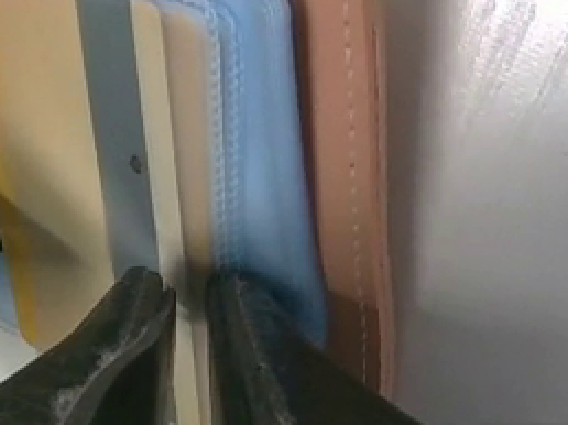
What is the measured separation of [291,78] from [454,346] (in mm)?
47

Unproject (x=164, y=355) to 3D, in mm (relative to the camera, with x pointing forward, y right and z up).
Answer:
(126, -18, -21)

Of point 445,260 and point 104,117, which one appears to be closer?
point 445,260

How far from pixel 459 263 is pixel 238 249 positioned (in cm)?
3.8

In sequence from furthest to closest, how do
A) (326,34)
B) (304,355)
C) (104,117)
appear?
(104,117) > (326,34) > (304,355)

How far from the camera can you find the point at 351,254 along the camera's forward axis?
13.4 cm

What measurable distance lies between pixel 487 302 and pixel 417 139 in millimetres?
25

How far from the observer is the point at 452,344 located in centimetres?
13.2

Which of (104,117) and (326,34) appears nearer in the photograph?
(326,34)

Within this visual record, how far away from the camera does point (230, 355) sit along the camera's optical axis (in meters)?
0.105

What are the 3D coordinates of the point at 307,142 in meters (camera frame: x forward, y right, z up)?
(0.133, 0.003, 0.011)

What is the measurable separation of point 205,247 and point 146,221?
13mm

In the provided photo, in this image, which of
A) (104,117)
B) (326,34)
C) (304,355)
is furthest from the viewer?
(104,117)

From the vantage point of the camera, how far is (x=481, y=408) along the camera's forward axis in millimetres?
133

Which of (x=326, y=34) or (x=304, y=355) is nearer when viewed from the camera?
(x=304, y=355)

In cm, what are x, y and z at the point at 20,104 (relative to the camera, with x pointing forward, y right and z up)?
(16.3, -5.1, 2.1)

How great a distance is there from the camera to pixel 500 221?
0.119m

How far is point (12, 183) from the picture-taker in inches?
6.85

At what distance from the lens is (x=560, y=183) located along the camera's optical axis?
0.113 meters

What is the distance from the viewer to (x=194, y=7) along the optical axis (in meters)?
0.129

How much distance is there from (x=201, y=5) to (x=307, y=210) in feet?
0.116

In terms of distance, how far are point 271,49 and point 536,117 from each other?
39 millimetres

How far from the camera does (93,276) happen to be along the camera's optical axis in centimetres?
17.0
